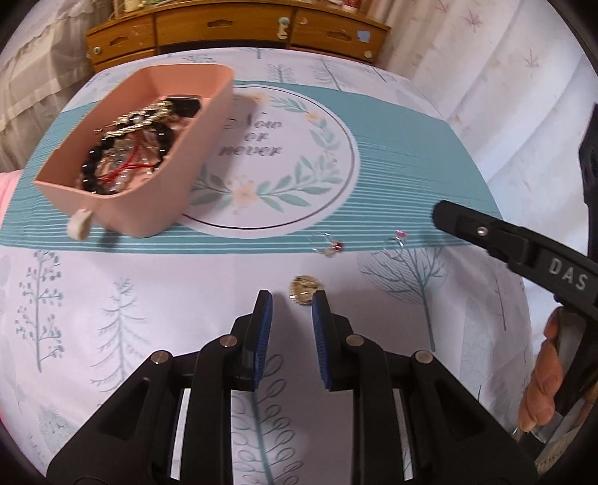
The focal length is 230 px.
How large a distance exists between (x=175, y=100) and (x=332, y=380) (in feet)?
0.79

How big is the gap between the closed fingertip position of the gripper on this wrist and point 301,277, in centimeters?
1.5

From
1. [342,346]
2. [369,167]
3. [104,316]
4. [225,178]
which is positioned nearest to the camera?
[342,346]

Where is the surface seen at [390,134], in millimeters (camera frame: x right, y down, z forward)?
(114, -119, 237)

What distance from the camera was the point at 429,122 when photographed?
0.937ft

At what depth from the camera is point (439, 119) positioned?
0.30 metres

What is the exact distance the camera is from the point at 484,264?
0.18 metres

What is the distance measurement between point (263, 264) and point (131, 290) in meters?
0.09

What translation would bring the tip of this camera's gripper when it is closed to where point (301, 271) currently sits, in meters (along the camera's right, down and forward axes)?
(0.006, -0.012, 0.016)

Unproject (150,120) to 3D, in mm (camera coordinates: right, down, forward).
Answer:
(-109, -88, 134)

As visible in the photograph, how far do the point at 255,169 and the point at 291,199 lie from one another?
0.04 metres

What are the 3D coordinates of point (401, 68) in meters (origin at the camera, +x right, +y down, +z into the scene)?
(0.359, -0.553, 0.548)

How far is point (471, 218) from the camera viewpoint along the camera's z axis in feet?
0.33

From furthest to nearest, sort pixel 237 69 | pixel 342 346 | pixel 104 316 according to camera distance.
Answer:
1. pixel 237 69
2. pixel 104 316
3. pixel 342 346

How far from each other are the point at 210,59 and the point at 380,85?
0.28 meters

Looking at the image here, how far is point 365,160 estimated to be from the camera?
20.4 cm

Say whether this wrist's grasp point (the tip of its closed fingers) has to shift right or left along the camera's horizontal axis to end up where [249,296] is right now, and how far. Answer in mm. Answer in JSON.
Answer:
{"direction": "left", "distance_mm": 26}

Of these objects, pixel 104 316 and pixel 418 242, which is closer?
pixel 104 316

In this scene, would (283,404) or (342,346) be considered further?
(283,404)

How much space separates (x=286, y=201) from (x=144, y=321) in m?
0.13

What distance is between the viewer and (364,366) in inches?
2.47

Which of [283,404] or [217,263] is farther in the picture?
[217,263]

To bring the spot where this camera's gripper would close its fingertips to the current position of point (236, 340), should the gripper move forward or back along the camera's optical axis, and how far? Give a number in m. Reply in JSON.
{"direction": "back", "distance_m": 0.053}

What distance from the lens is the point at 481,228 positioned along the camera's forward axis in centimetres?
9.4

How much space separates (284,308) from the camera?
13.4 cm

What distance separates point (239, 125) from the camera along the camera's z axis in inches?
7.76

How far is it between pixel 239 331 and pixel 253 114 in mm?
202
